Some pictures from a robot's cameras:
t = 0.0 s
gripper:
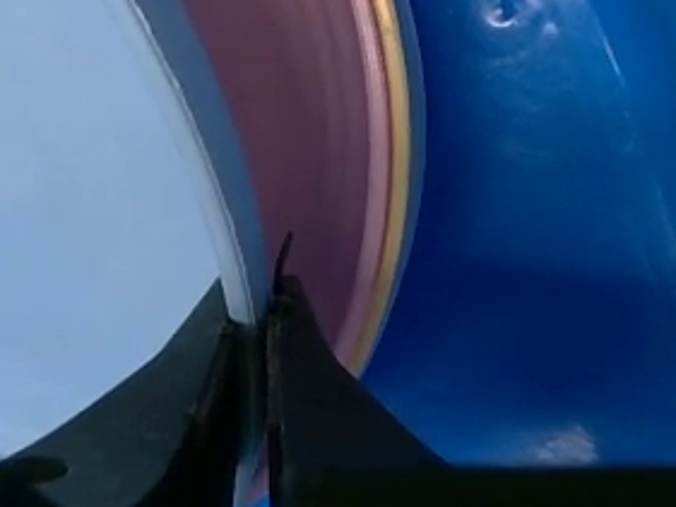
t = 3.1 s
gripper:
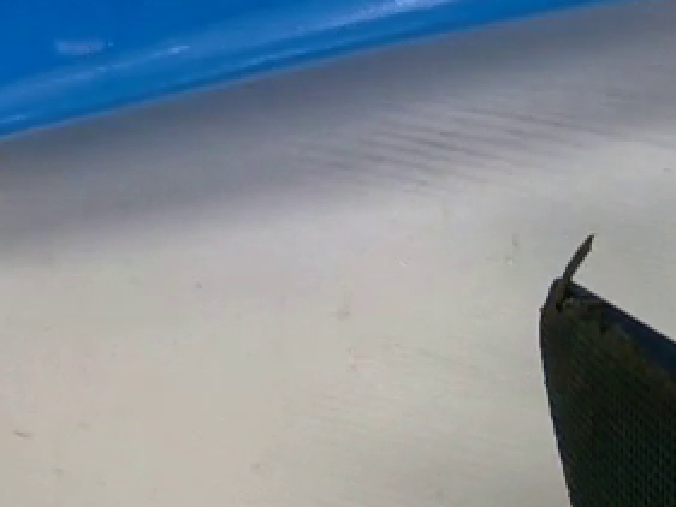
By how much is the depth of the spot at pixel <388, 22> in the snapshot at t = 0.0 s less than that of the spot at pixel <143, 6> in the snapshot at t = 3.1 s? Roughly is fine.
9 inches

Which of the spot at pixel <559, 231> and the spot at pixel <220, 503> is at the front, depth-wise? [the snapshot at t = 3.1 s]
the spot at pixel <559, 231>

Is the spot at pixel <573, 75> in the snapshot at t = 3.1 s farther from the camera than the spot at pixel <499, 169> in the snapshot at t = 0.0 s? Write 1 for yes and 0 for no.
1

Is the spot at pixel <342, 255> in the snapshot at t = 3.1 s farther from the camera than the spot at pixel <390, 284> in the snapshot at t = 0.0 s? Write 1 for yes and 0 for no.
1

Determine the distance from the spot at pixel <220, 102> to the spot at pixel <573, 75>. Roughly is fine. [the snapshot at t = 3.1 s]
6 inches

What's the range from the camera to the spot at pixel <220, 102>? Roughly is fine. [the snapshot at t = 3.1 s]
15 inches

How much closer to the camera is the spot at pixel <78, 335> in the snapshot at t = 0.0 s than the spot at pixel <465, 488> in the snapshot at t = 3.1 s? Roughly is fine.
7 inches

